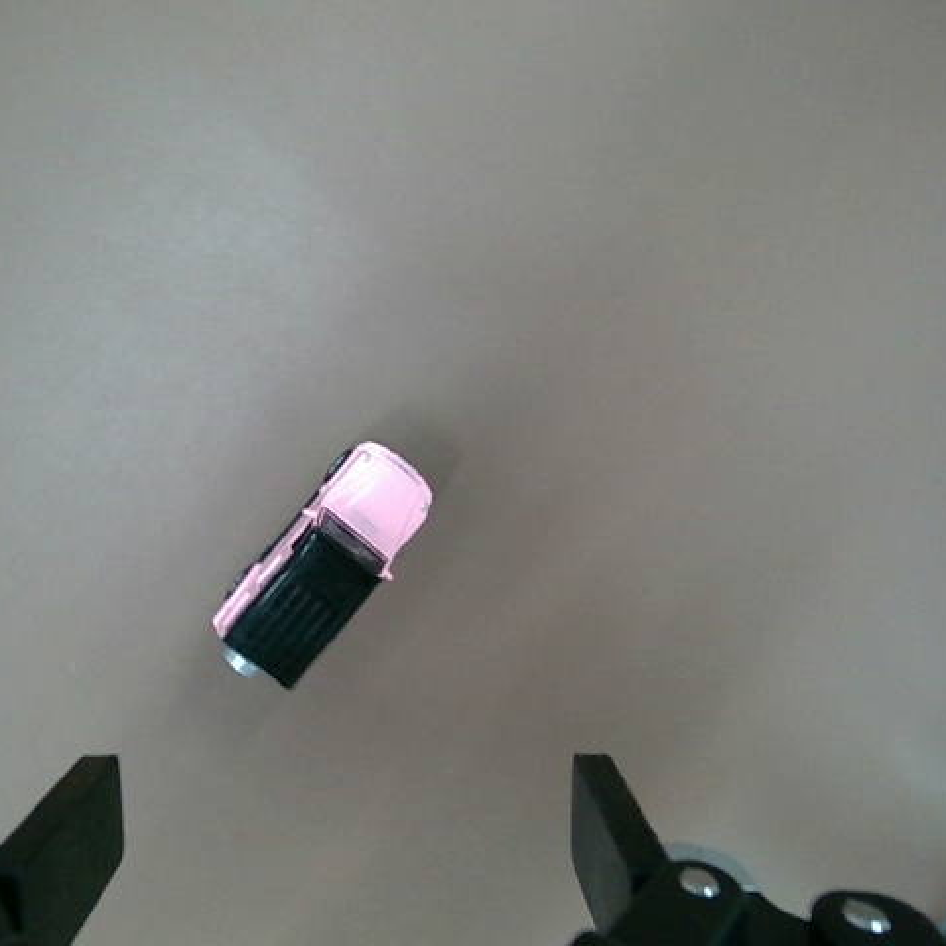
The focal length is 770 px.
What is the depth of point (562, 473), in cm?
42.6
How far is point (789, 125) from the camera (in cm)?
42.2
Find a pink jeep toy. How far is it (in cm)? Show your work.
Pixel: (286, 606)
Endpoints: (236, 670), (407, 466)
Apparent span = sqrt((407 - 236)**2 + (670 - 466)**2) = 266 px
Real span ~ 13.0 cm
Depth = focal length * real span / apparent span = 770 * 13.0 / 266 = 37.6 cm
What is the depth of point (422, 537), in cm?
41.9
